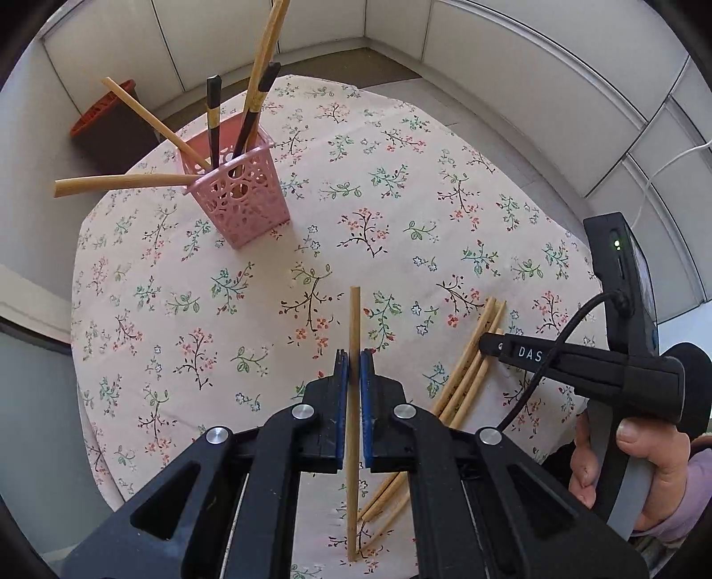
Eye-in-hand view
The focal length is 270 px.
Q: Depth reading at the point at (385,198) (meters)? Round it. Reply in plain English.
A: About 0.28 m.
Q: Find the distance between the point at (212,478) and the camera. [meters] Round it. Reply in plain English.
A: It's 0.05 m away.
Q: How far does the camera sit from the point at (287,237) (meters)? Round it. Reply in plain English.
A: Estimated at 0.26 m.
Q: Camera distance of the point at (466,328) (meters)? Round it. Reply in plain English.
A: I'd estimate 0.23 m.
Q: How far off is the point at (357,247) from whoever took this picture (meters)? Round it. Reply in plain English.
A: 0.26 m from the camera.
